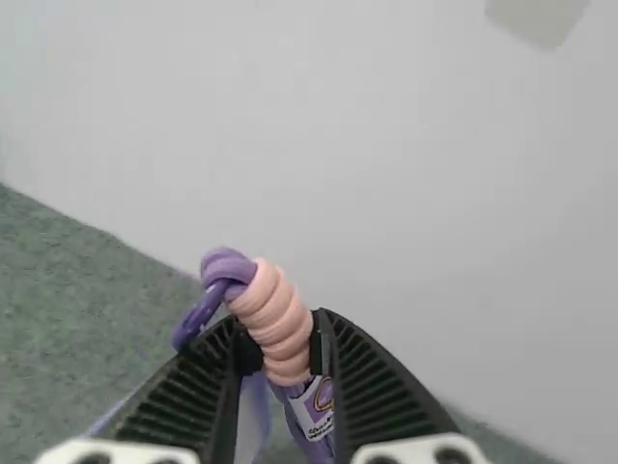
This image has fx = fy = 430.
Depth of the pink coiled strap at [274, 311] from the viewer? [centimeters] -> Depth: 9.5 centimeters.
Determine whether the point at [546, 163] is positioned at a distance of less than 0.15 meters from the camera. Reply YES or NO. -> NO
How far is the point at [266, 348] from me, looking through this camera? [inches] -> Maybe 4.1 inches.
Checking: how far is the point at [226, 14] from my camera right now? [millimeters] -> 356 millimeters, roughly.
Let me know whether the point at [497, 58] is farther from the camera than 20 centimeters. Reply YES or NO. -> YES
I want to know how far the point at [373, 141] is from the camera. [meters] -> Depth: 0.369 meters.
